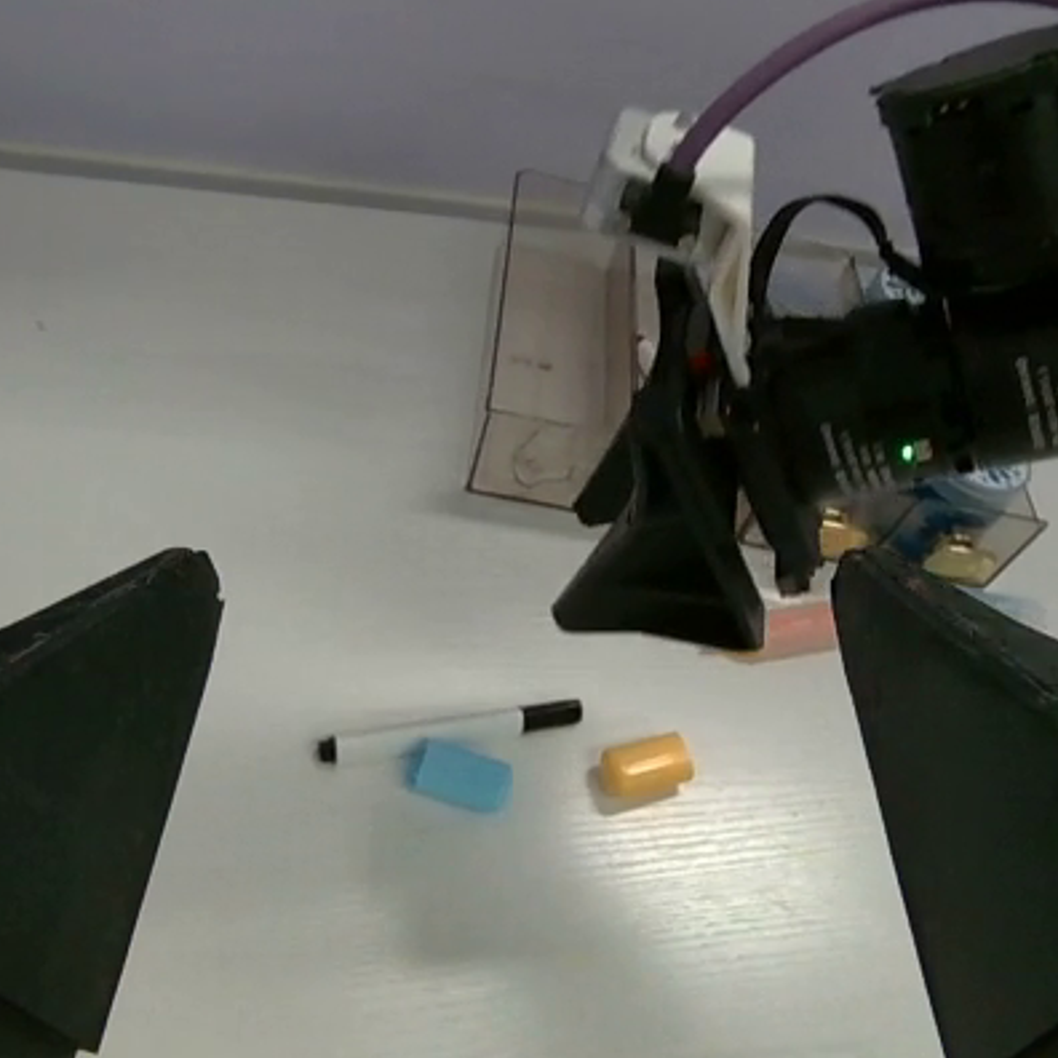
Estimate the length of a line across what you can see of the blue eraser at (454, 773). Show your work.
True size: about 4.4 cm
Edges: (413, 760), (510, 792)
Size in pixels = sqrt((510 - 413)^2 + (792 - 760)^2) = 102 px
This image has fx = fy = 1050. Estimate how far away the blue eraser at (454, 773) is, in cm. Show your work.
Distance from the camera = focal length * true size / size in pixels = 1050 * 4.4 / 102 = 45.3 cm
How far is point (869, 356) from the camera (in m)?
0.30
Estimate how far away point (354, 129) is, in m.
0.70
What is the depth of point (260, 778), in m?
0.44
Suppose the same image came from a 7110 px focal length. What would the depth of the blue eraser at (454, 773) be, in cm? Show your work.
Distance from the camera = focal length * true size / size in pixels = 7110 * 4.4 / 102 = 306.7 cm
